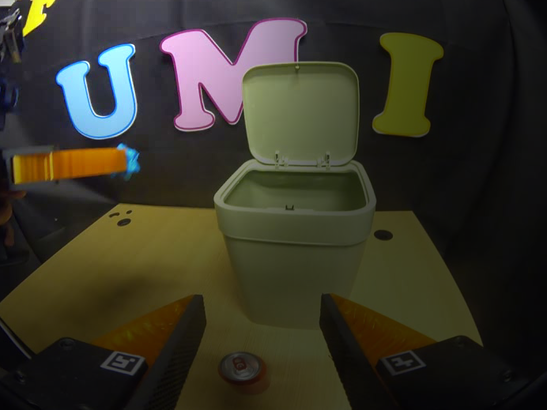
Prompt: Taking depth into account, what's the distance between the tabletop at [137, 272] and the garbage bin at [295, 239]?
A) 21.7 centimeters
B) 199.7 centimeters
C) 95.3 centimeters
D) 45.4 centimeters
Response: D) 45.4 centimeters

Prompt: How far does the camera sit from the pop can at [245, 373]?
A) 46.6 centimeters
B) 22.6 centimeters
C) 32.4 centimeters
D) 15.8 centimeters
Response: B) 22.6 centimeters

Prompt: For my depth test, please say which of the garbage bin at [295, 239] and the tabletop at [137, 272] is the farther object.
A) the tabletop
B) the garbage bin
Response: A) the tabletop

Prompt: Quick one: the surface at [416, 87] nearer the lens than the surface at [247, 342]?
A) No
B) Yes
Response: A) No

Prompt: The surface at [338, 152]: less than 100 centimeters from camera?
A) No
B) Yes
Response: B) Yes

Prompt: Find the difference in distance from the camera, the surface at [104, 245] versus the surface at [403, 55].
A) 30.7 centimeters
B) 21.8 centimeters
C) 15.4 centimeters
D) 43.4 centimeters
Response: B) 21.8 centimeters

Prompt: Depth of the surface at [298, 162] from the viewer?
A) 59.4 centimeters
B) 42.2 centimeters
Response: B) 42.2 centimeters

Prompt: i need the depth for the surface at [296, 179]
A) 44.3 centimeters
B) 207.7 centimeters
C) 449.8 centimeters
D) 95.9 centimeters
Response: A) 44.3 centimeters

